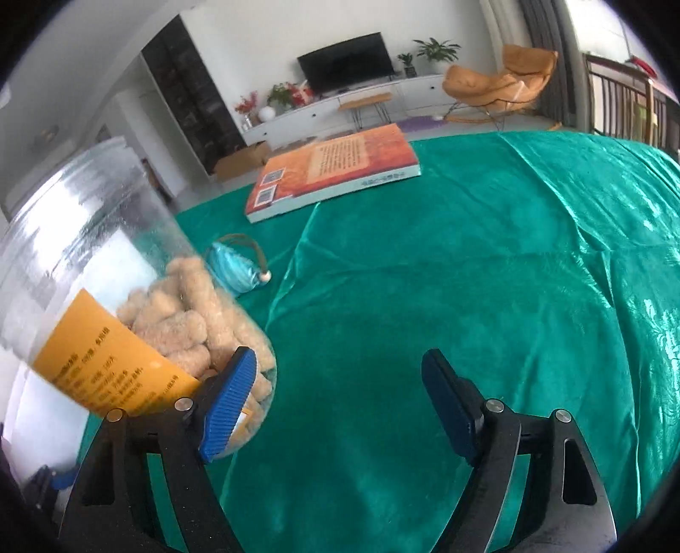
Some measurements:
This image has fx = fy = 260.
Where in the image can you see the cloth? (Use "not visible" if it's out of view.)
(x=510, y=277)
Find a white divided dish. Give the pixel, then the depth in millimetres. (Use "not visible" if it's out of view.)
not visible
